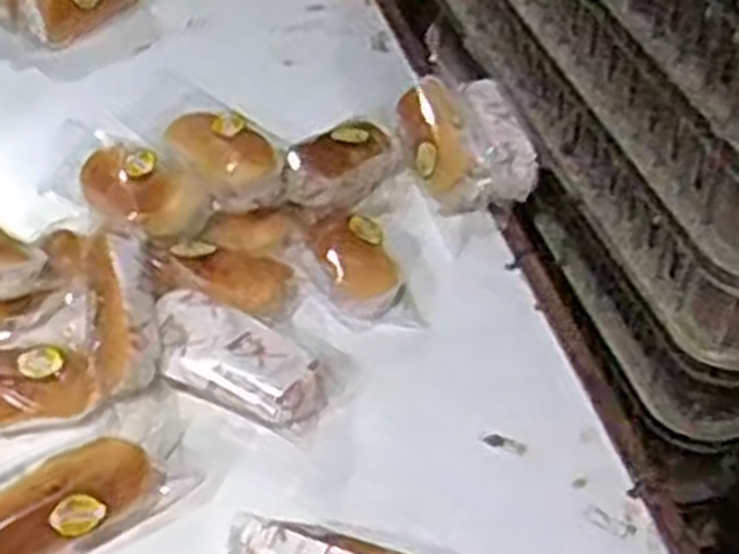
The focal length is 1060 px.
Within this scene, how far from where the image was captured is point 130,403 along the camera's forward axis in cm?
77.9

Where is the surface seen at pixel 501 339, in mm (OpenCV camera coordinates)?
(107, 51, 871)

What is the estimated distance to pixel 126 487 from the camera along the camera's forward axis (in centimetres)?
70.9

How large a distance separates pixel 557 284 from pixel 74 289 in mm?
405

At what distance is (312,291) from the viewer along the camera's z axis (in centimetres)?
87.8

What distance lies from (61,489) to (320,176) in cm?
34.2

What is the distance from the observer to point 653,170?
2.515 ft

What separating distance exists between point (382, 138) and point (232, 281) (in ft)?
0.686

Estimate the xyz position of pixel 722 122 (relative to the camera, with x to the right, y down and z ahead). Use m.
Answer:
(0.217, -0.095, 0.667)

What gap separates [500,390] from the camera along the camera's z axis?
839 mm

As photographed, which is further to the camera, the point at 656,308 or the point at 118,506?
the point at 656,308

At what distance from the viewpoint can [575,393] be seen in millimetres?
841

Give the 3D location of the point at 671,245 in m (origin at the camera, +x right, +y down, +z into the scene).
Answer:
(0.218, -0.023, 0.783)

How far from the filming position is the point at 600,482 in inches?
30.55

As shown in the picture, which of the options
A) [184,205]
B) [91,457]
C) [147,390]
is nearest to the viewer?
[91,457]

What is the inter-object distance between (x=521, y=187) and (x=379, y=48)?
0.315 m

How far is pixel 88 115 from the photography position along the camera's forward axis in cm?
100.1

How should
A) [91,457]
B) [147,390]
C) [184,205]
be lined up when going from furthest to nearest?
[184,205]
[147,390]
[91,457]

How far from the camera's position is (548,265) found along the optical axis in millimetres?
925

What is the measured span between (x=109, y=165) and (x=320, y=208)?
197mm

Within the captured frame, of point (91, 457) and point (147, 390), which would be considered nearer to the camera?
point (91, 457)

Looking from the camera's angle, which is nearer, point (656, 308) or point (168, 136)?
point (656, 308)

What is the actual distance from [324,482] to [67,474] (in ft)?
0.611
